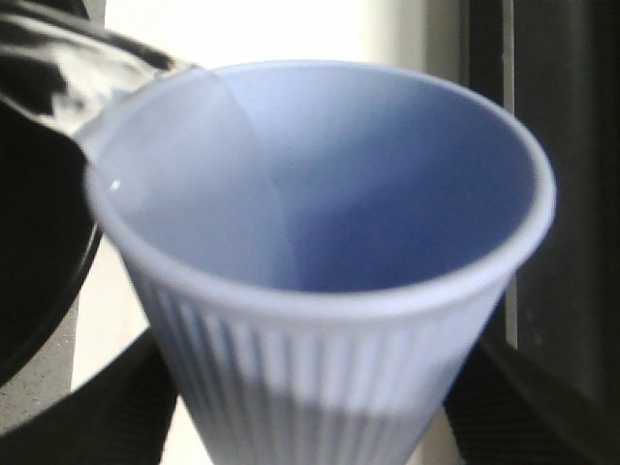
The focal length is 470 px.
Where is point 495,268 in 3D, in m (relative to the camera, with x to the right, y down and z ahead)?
(0.028, 0.007, 0.073)

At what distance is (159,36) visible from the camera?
0.424 metres

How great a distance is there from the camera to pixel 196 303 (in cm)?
6.9

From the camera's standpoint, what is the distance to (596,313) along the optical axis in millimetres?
286

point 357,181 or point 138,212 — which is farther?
point 357,181

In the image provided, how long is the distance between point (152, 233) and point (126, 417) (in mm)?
39

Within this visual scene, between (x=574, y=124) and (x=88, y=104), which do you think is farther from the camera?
(x=574, y=124)

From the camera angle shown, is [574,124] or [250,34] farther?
[250,34]

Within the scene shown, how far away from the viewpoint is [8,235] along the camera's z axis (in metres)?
0.188

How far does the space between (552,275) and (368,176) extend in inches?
8.12

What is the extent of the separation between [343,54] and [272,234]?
28.3 centimetres

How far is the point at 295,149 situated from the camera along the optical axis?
140 mm

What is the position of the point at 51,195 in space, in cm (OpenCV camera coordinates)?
(-10.5, -1.1, 19.1)

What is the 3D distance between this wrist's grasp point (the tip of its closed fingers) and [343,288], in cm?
4.0

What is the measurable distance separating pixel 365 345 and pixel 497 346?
0.040 metres

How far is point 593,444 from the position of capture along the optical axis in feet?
0.211

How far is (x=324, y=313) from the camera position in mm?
65

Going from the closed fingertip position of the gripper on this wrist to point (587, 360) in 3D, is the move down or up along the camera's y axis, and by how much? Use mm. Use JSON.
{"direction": "down", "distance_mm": 50}

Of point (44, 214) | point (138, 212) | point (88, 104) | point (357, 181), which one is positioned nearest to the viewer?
point (138, 212)

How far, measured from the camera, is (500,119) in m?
0.102

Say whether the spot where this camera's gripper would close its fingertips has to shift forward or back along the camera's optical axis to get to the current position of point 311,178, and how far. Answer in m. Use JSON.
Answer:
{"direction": "forward", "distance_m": 0.026}

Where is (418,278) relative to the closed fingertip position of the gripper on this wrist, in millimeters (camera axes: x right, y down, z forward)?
(27, -17, 10)

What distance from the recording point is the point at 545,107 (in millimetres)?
303

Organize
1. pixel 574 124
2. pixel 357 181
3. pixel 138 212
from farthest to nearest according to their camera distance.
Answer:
1. pixel 574 124
2. pixel 357 181
3. pixel 138 212

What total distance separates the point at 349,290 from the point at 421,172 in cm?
4.7

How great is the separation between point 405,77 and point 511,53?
0.691 ft

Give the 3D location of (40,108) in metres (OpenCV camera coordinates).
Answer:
(-0.065, -0.027, 0.114)
